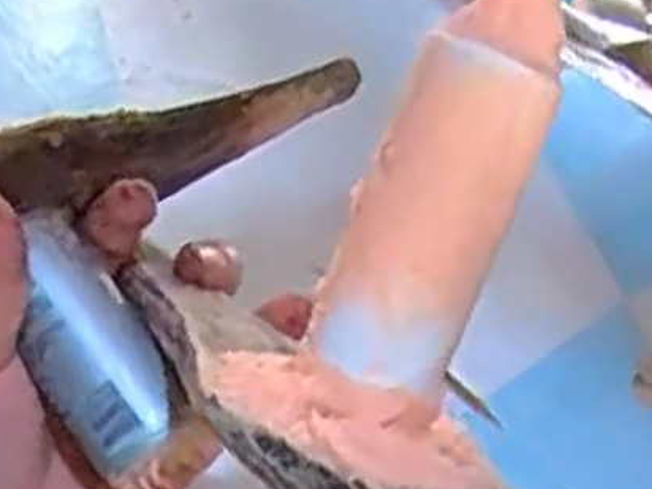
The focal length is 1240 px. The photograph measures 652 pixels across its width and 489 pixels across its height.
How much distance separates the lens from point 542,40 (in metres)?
0.272

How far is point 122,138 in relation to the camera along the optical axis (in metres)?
0.379

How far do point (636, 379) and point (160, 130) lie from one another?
245 millimetres

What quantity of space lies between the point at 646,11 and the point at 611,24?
1.20 inches

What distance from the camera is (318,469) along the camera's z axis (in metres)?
0.245

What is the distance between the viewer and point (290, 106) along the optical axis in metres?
0.436

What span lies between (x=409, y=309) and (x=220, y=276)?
0.406 ft

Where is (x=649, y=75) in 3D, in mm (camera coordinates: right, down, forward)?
(253, -133, 961)

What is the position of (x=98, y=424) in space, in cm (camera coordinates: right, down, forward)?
(-6.0, 4.8, 33.4)

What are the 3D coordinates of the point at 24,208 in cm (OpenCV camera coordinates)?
(-8.3, -1.0, 35.2)

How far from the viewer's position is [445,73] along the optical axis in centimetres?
26.0

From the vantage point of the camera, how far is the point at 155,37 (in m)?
0.735

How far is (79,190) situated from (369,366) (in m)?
0.139

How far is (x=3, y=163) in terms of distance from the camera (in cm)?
34.6

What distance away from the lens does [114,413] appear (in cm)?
33.8

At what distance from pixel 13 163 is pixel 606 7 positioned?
29.00 inches

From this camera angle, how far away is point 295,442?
0.246 metres

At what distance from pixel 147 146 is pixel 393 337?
154 millimetres
